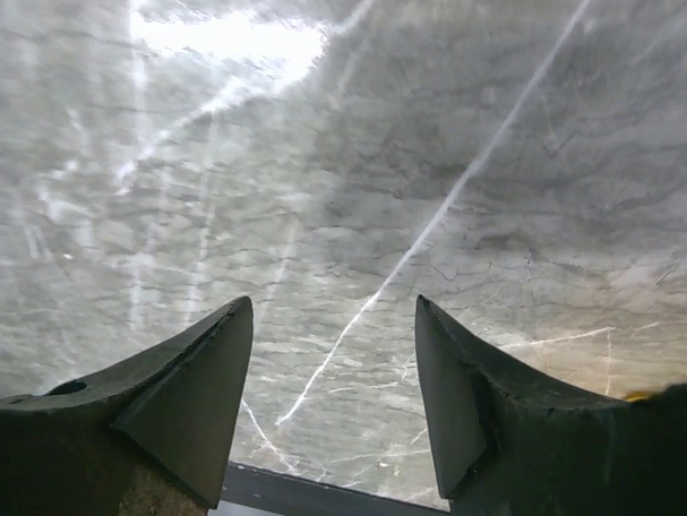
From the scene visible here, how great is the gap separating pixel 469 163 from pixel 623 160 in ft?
0.137

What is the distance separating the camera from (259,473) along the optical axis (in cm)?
40.1

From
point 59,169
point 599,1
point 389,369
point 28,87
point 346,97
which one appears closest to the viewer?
point 599,1

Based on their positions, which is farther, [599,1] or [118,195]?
[118,195]

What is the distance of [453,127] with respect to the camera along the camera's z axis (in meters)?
0.126

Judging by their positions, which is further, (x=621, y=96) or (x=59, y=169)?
(x=59, y=169)

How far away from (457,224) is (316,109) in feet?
0.198

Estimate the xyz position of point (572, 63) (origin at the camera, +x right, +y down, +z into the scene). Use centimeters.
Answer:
(5.6, -4.8, 10.8)

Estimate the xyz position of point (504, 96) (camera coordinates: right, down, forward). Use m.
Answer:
(0.043, -0.043, 0.117)

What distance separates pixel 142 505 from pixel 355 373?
0.553ft

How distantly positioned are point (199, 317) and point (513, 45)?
0.623 feet

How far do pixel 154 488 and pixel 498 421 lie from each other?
5.9 centimetres

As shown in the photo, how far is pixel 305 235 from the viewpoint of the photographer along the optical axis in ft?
0.562

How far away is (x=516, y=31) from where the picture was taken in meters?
0.105

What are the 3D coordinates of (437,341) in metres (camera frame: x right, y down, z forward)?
(0.023, 0.020, 0.108)

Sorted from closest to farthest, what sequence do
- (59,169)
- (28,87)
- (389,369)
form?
1. (28,87)
2. (59,169)
3. (389,369)

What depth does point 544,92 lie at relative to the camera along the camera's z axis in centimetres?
11.4

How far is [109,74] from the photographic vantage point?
139 mm

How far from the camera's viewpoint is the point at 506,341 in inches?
7.47

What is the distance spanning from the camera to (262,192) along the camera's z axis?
0.161 metres

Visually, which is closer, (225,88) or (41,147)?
(225,88)

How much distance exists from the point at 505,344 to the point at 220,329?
0.423 feet

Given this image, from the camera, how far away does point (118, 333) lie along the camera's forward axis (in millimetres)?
267
